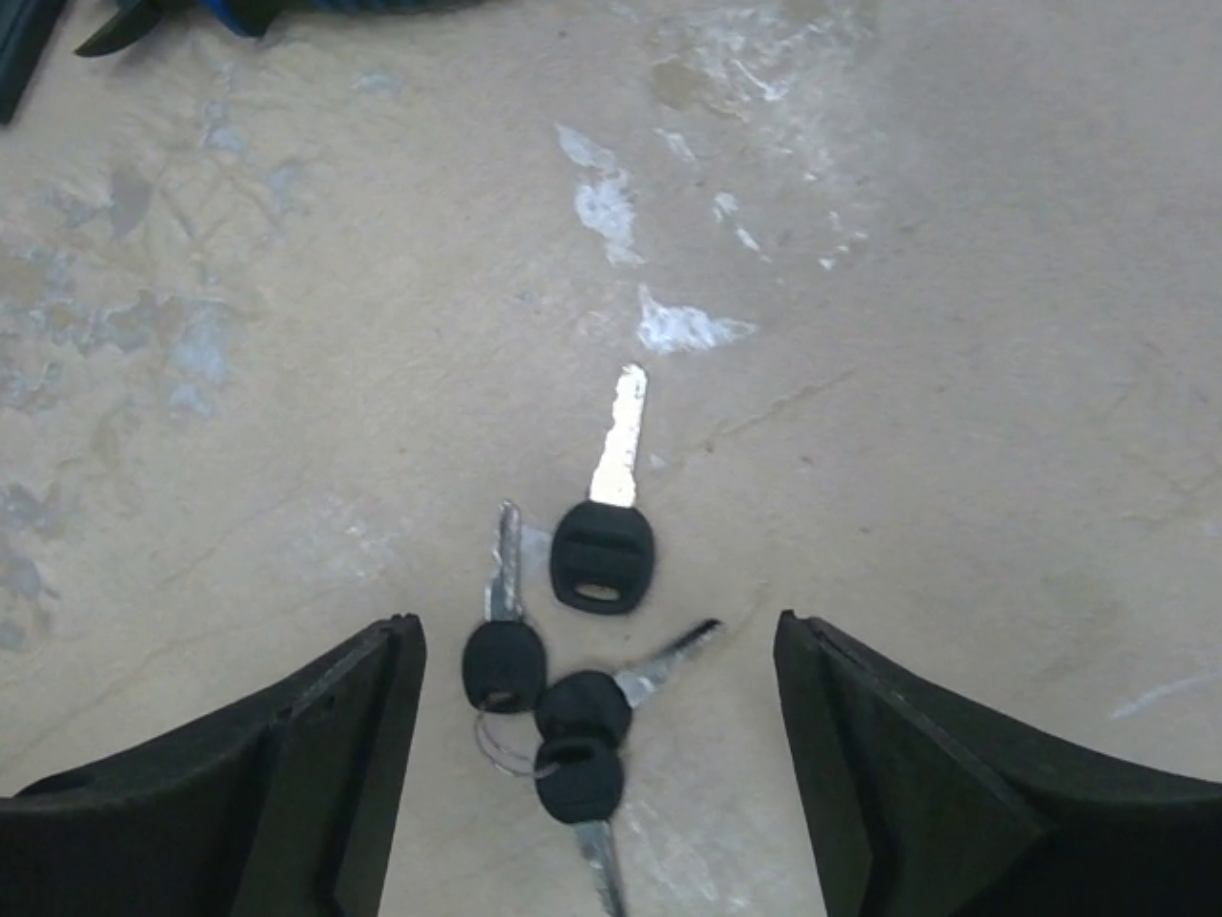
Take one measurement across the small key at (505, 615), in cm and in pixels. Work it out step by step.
True size ≈ 5.4 cm
Edge pixels: (505, 503), (505, 711)
Size in the image = 711 − 503 = 208 px
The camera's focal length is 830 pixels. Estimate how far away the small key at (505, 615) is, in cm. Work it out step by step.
Distance = focal length × true size / size in the image = 830 × 5.4 / 208 = 21.5 cm
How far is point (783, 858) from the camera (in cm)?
20.6
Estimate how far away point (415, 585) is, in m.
0.223
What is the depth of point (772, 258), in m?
0.208
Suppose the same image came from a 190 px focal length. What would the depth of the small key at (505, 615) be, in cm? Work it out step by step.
Distance = focal length × true size / size in the image = 190 × 5.4 / 208 = 4.9 cm
